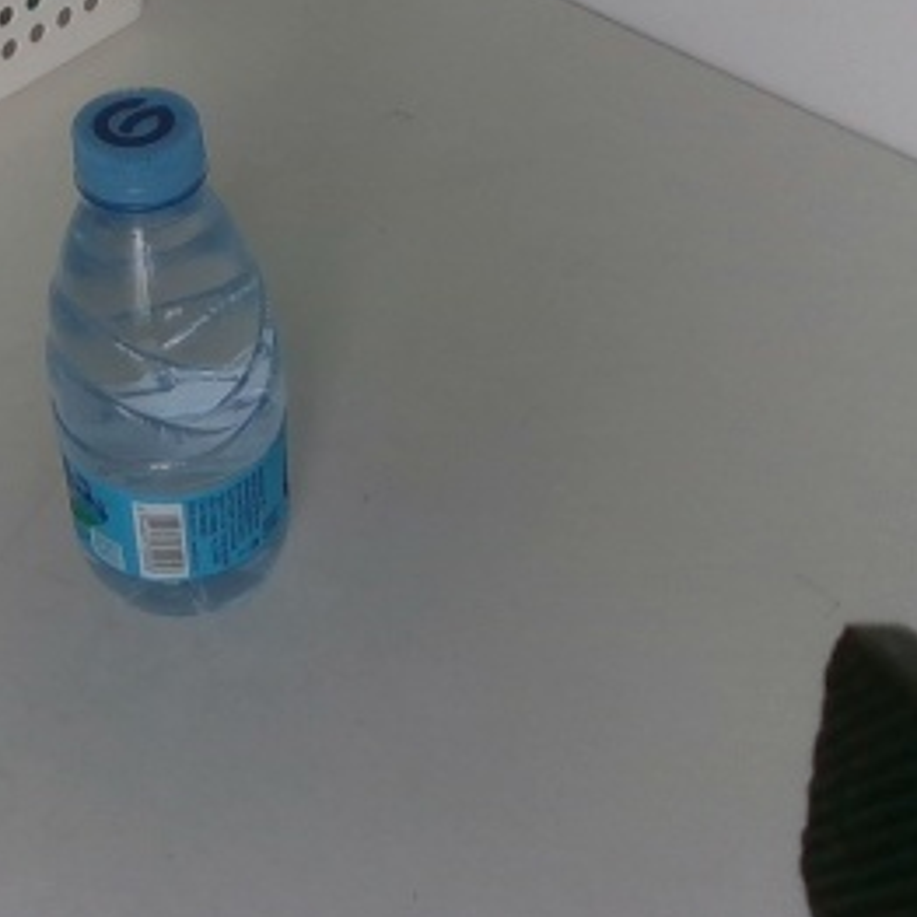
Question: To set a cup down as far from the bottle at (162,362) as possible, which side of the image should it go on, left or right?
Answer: right

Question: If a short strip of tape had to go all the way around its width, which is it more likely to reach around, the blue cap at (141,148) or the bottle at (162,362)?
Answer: the blue cap

